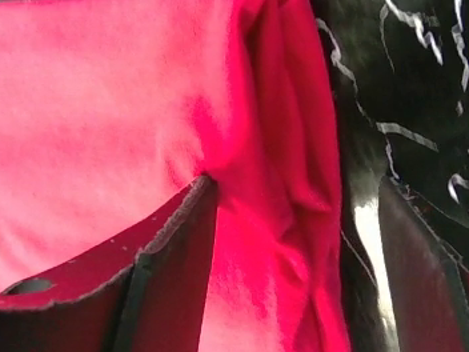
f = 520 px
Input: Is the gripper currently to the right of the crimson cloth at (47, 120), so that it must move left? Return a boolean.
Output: true
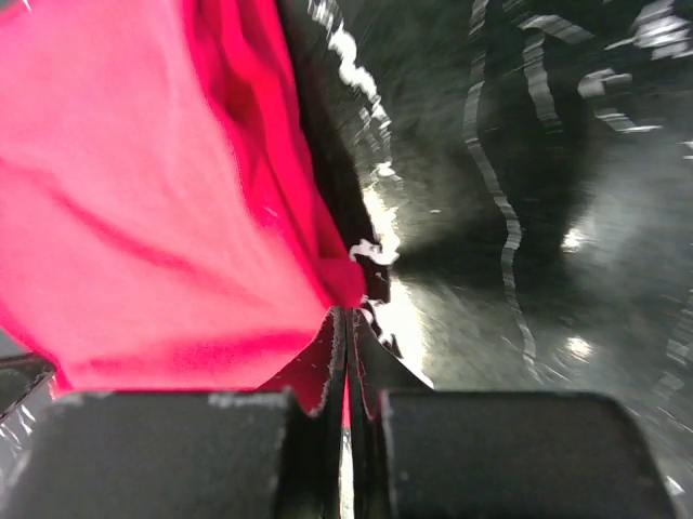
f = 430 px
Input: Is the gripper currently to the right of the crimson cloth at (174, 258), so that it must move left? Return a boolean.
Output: true
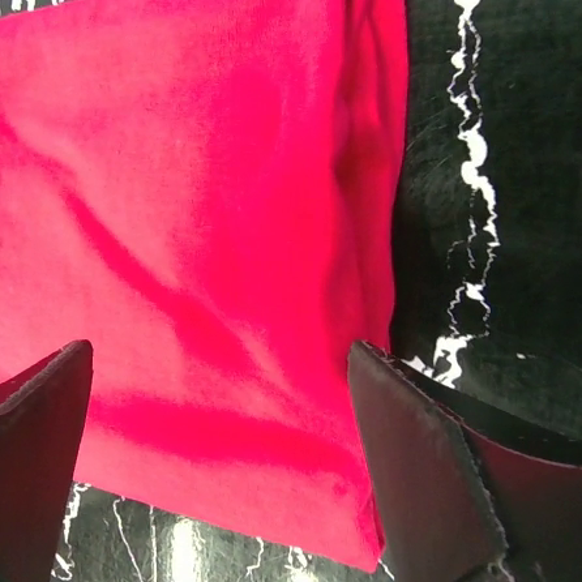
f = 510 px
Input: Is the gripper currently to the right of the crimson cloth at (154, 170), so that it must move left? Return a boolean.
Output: true
